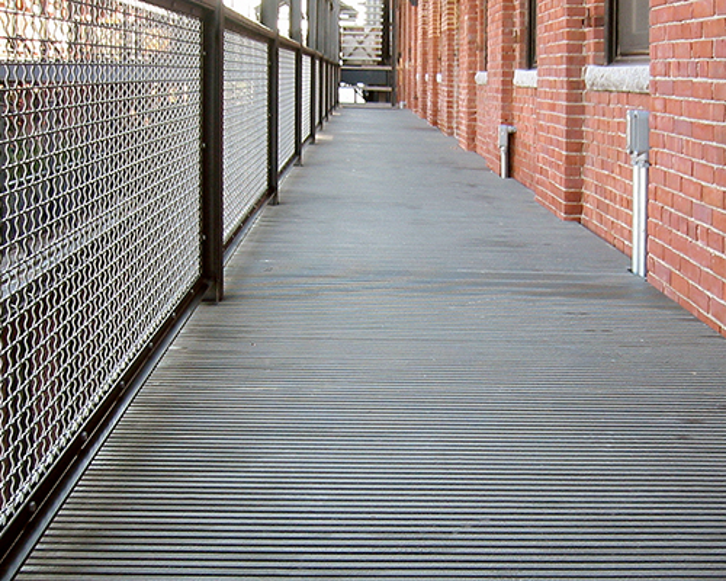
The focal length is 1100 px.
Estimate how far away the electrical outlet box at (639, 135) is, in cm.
450.8
